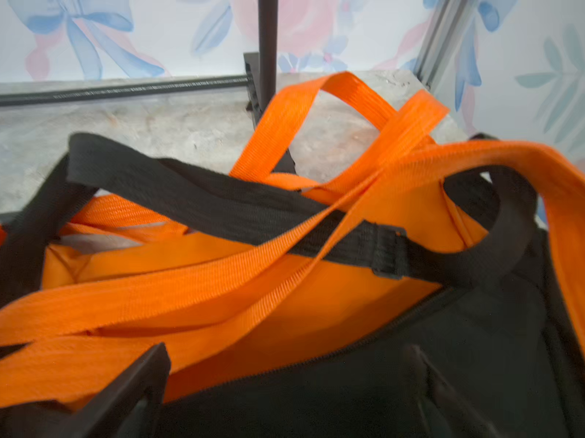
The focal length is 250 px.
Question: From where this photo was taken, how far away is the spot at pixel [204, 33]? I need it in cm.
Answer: Looks like 34.8 cm.

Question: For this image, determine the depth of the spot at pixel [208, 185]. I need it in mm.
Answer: It's 145 mm away.

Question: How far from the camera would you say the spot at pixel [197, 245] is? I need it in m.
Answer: That's 0.162 m.

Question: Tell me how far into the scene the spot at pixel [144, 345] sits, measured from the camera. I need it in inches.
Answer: Maybe 4.7 in.

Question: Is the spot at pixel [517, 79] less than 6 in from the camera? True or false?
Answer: False.

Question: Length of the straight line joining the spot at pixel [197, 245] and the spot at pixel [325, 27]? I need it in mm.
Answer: It comes to 363 mm.

